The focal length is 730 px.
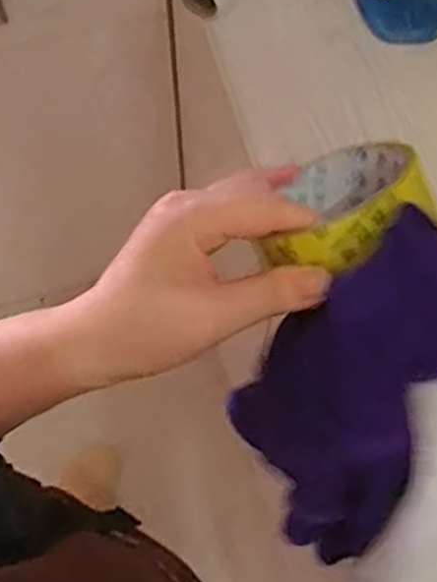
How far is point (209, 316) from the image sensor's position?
316 millimetres

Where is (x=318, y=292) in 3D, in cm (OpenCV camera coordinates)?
(4.3, 0.0, 31.1)

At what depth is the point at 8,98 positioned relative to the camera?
859mm

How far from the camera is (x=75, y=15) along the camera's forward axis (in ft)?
2.532

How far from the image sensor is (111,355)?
0.319 metres

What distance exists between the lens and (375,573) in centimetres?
30.1

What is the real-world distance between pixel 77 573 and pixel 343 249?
259 mm

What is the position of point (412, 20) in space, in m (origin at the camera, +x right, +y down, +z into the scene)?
(0.161, -0.225, 0.575)

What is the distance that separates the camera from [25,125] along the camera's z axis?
89.5 cm

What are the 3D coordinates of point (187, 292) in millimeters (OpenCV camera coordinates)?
(-13, -1, 314)

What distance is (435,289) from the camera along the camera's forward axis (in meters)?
0.282

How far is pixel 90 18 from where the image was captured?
30.73 inches

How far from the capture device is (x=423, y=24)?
1.886ft
